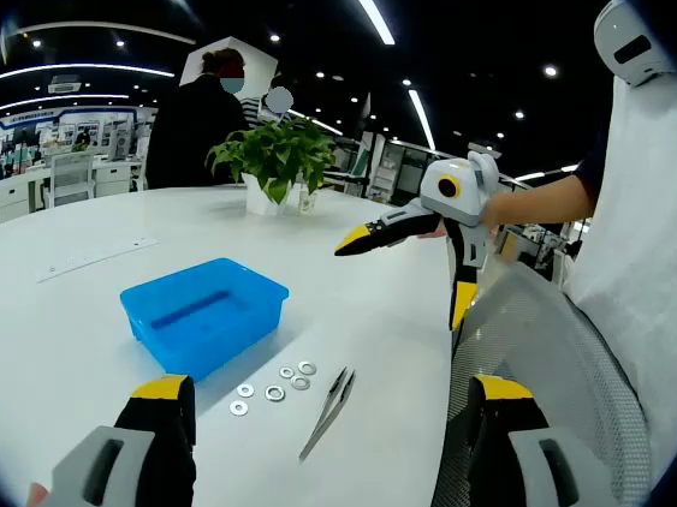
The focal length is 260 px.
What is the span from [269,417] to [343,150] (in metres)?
5.431

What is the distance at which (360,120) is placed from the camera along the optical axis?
6.208 feet

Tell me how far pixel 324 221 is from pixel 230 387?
2.335ft

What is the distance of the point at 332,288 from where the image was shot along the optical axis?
434 mm

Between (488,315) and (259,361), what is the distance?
348 millimetres

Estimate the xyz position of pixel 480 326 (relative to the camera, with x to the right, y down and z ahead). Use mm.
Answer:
(232, 115, 355)

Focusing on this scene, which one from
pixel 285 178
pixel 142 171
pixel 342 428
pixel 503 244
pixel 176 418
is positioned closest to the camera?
pixel 176 418

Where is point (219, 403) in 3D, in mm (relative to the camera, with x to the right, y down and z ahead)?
(-104, 131, 176)

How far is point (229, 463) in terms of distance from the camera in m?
0.126

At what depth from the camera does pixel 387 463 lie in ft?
0.507

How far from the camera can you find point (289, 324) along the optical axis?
31.3 centimetres

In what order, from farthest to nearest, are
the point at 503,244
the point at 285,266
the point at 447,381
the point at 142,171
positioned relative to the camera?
the point at 503,244 > the point at 142,171 > the point at 285,266 > the point at 447,381

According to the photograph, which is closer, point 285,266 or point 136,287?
point 136,287

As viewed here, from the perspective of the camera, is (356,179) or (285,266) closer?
(285,266)

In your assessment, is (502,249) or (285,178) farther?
(502,249)

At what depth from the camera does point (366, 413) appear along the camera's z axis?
205 mm

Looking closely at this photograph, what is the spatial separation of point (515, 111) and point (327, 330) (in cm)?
471.3

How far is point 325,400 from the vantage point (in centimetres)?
21.2

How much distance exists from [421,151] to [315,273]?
5343 millimetres

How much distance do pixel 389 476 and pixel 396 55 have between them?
4.069 m

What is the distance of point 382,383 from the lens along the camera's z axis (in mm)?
249

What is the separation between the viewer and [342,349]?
0.957 ft

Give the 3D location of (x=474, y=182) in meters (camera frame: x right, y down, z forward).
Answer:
(0.135, -0.072, 0.220)
